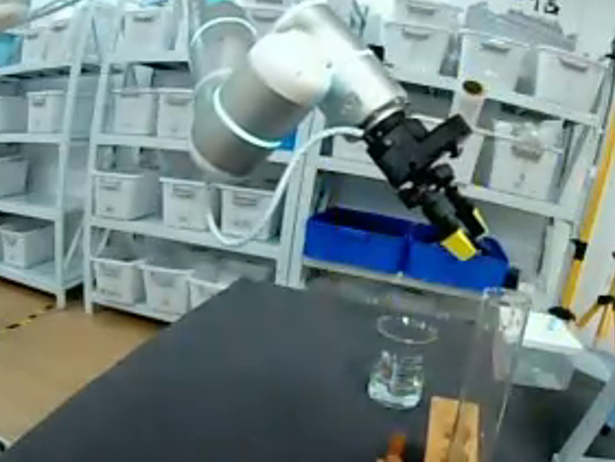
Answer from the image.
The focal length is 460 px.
Is the tube near (495,382) or is the spot at pixel (388,1) the farther one from the camera? Answer: spot at pixel (388,1)
Depth estimate for the spot at pixel (537,252), please. (Unit: feet) Just the number. Answer: 7.2
How far from the tube near (495,382) is the spot at pixel (537,252) (feet)? Just the number. Answer: 7.6
In terms of distance from the camera, does the spot at pixel (145,110) exceed the spot at pixel (425,68)? (Y/N) Answer: Y
For this photo, is the spot at pixel (250,347) or the spot at pixel (471,180) closer to the camera? Answer: spot at pixel (250,347)
Judge whether the spot at pixel (340,268) lies more than 3 ft away from the camera. (Y/N) Answer: Y
